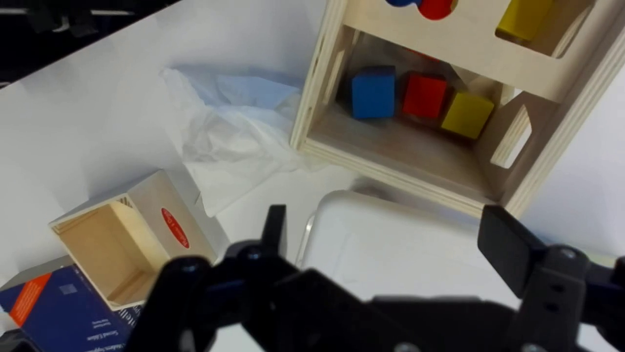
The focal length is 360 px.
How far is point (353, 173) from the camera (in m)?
0.373
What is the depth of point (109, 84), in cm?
39.2
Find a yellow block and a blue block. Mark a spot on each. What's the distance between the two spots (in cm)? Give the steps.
Yellow block: at (468, 115), depth ≈ 28.5 cm
Blue block: at (373, 93), depth ≈ 26.1 cm
Offset in the image plane ≈ 8.0 cm
Depth offset = 28.5 - 26.1 = 2.4 cm
Straight-line distance = sqrt(offset in the image plane^2 + depth offset^2) = sqrt(8.0^2 + 2.4^2) = 8.4 cm
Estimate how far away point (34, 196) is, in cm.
49.0
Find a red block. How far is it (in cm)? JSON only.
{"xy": [425, 95], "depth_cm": 28.3}
